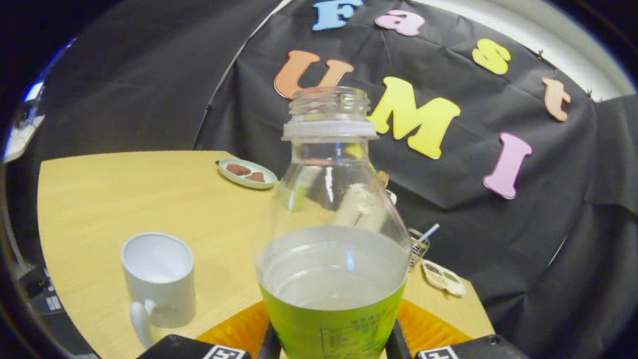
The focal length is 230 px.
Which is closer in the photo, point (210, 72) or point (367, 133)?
point (367, 133)

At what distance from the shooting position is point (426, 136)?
2.422ft

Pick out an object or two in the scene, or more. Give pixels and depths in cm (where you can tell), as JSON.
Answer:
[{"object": "table", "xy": [114, 189]}, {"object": "orange coaster", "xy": [434, 332], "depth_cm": 7.2}, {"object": "white cup", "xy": [159, 279]}, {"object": "bottle", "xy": [333, 258], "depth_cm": 7.2}]

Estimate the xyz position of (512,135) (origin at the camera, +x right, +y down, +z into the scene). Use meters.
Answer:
(0.732, -0.234, 0.604)

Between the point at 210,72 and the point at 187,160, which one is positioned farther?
the point at 210,72

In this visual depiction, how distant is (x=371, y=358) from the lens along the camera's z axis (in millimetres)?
78

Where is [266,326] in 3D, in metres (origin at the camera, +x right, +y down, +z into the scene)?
(-0.030, 0.087, 0.091)

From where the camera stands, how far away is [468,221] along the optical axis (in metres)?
0.67

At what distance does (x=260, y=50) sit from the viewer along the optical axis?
36.74 inches

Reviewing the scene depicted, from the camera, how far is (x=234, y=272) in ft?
0.99

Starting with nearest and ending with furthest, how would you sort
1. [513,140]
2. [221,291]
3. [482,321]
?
[221,291]
[482,321]
[513,140]

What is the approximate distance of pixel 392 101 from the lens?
2.546 ft

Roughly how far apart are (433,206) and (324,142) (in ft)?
2.51

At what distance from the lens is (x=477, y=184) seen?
66.5 centimetres

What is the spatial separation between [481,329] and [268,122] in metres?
1.10

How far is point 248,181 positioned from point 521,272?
1097 mm

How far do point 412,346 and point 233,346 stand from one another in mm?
82

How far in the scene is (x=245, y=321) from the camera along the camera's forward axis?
0.306 ft
